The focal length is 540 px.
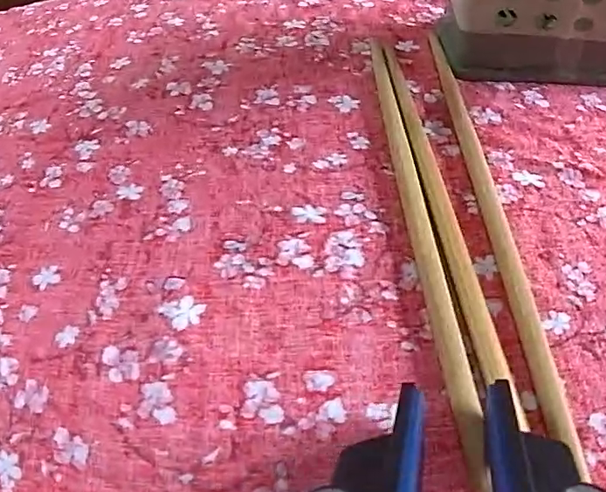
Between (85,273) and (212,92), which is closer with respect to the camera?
(85,273)

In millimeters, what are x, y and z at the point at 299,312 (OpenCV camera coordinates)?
(-1, 18, 150)

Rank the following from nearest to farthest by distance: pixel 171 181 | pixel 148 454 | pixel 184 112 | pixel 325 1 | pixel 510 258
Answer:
pixel 148 454
pixel 510 258
pixel 171 181
pixel 184 112
pixel 325 1

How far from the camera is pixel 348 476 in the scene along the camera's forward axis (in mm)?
86

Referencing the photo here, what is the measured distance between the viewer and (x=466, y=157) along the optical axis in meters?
0.18

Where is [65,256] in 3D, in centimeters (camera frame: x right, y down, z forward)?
(-8.3, 0.3, 17.2)

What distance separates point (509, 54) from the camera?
208mm

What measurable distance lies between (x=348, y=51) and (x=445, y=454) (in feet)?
0.60

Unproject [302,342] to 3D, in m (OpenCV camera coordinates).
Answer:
(-0.001, 0.026, 0.144)

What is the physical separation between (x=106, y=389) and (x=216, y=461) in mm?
39

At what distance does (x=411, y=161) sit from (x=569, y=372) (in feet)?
0.29

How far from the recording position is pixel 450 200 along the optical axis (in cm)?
17.2

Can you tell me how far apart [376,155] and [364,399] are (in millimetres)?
92

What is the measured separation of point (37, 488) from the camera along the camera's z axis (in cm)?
12.3

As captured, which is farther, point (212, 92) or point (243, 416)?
point (212, 92)

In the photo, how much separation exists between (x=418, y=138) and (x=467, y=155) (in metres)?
0.02

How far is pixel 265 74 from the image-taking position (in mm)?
229

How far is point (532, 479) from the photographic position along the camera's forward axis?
0.251 feet

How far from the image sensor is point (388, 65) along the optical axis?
0.737ft

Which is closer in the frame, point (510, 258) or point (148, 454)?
point (148, 454)

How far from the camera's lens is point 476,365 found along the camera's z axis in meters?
0.13

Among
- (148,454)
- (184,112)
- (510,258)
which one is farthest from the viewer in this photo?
(184,112)

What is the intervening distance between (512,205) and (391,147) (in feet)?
0.16
